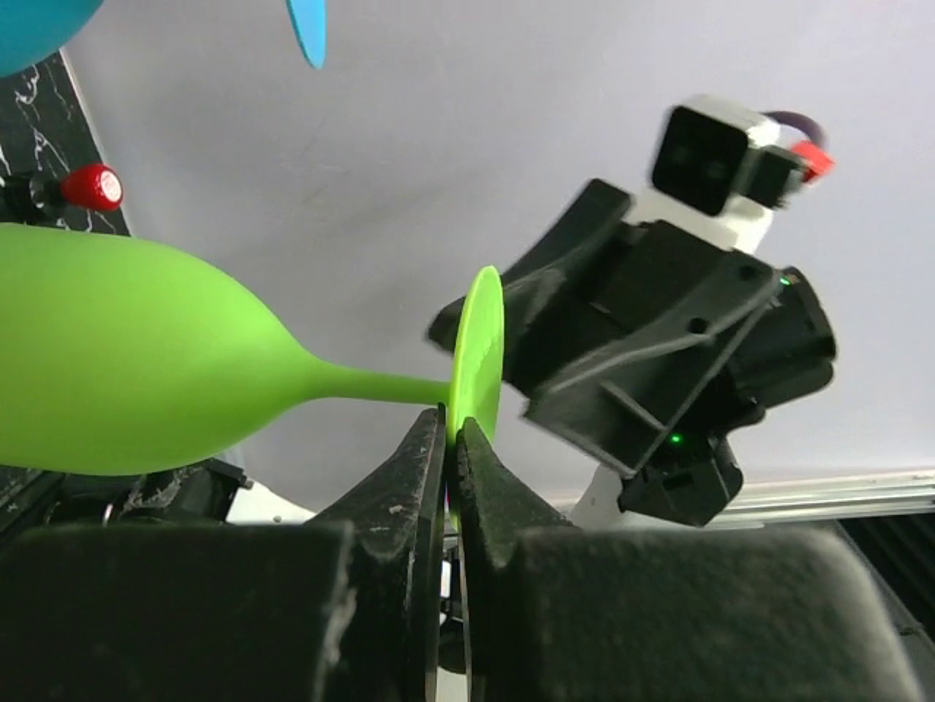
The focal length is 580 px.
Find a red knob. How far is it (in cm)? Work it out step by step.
Pixel: (92, 186)
Opposite edges: (91, 164), (91, 209)
Size in pixels = 209 - 164 = 45 px
Physical size ≈ 3.5 cm
Distance = focal length * physical size / size in pixels = 580 * 3.5 / 45 = 45.1 cm
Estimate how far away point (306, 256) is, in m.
0.63
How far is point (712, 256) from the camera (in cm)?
24.0
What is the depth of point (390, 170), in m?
0.58
